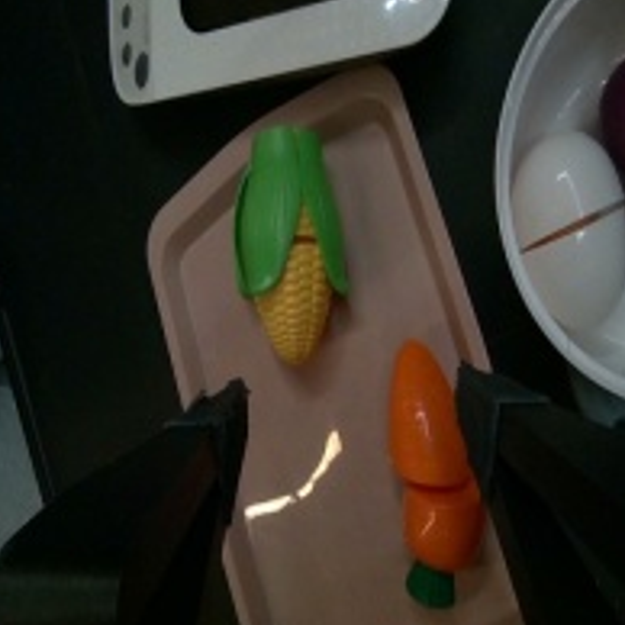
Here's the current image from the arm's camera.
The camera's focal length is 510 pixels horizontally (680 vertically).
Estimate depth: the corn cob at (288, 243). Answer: 0.214 m
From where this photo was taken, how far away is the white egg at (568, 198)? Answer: 0.176 m
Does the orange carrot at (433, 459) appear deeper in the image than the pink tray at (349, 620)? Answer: no
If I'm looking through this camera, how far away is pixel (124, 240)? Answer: 0.298 m
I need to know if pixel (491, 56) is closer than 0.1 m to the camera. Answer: no
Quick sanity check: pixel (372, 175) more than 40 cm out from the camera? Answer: no
